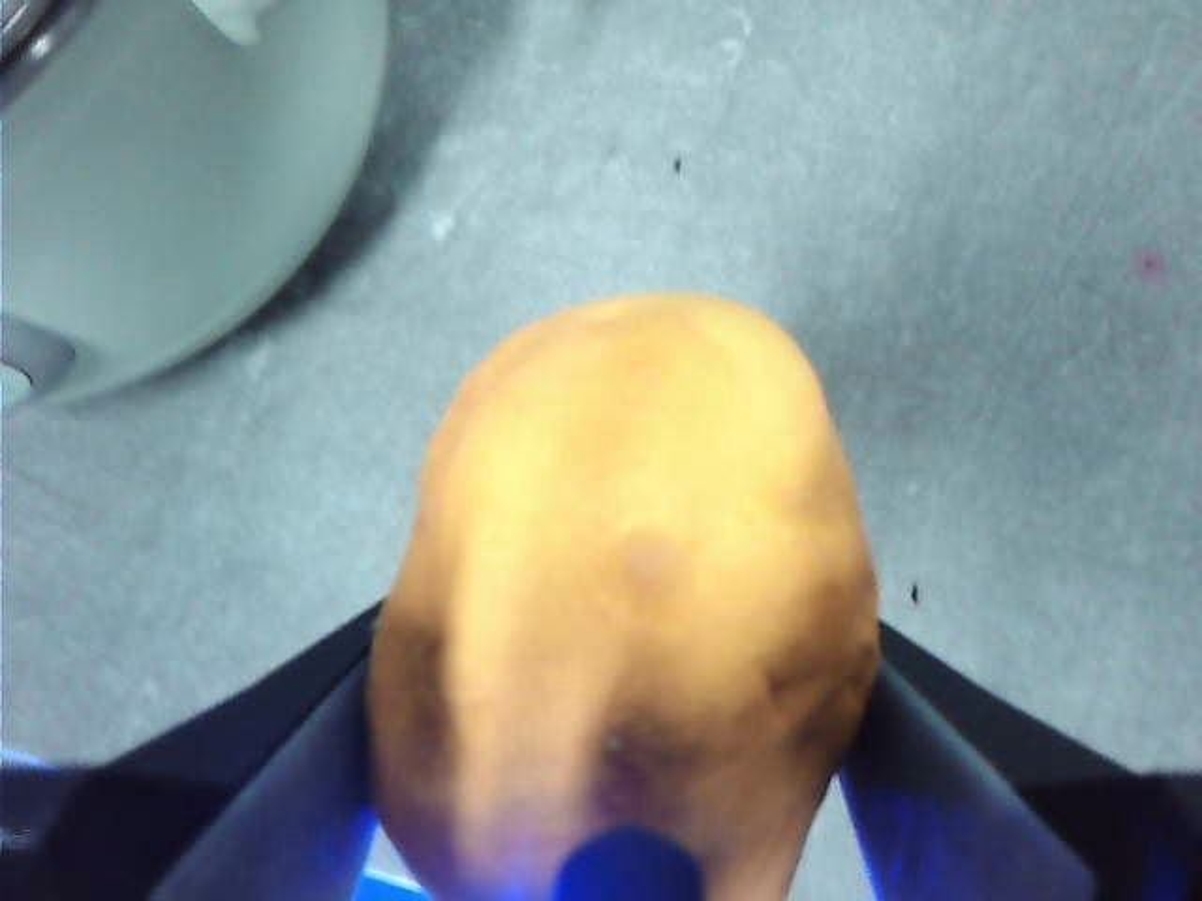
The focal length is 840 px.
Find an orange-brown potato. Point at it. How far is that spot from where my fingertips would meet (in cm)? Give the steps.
Where the fingertips would meet: pixel (615, 611), depth ≈ 13.4 cm
Orange-brown potato: pixel (628, 565), depth ≈ 8.1 cm
Forward = object depth - fingertip depth = 8.1 - 13.4 = -5.3 cm
Right of the fingertips ≈ 0.1 cm
Down from the fingertips ≈ -1.5 cm
Distance = √(forward² + right² + down²) = √((-5.3)² + 0.1² + (-1.5)²) = 5.5 cm
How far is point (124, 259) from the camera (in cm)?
22.7
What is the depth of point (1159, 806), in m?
0.061
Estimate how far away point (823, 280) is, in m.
0.292
